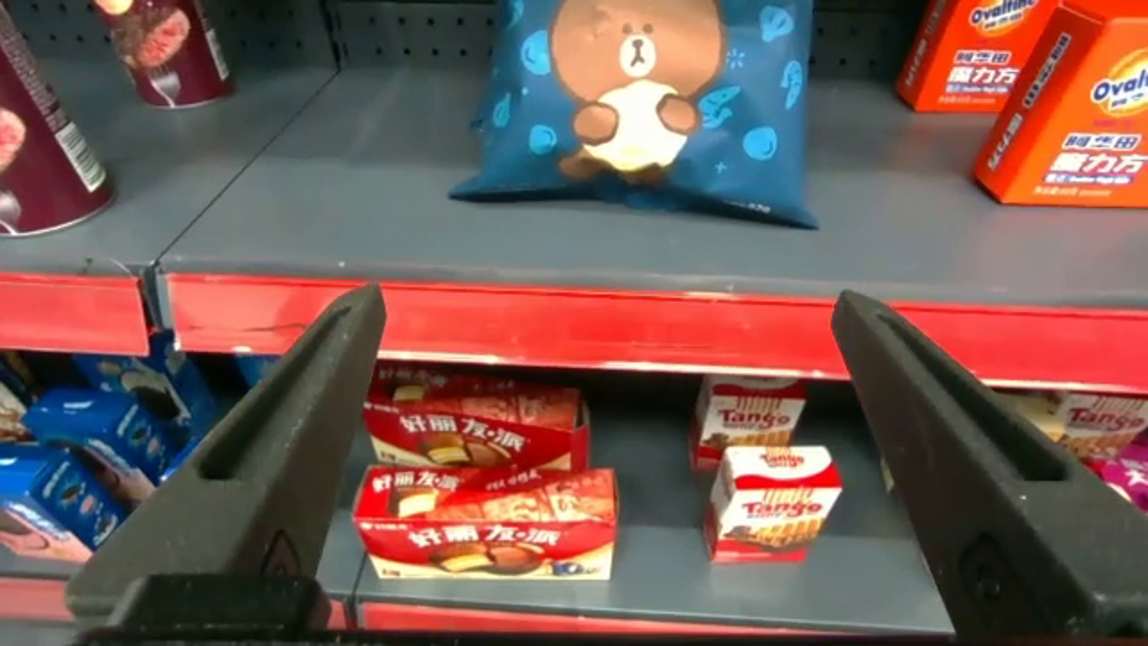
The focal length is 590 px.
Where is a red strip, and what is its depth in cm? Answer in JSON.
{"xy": [69, 313], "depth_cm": 30.4}
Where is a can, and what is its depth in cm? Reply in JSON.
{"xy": [165, 42], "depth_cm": 43.3}
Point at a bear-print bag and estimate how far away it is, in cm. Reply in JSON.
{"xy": [639, 113], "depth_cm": 29.1}
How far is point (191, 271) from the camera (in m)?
0.300
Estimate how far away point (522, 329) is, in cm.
29.4
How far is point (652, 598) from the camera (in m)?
0.593
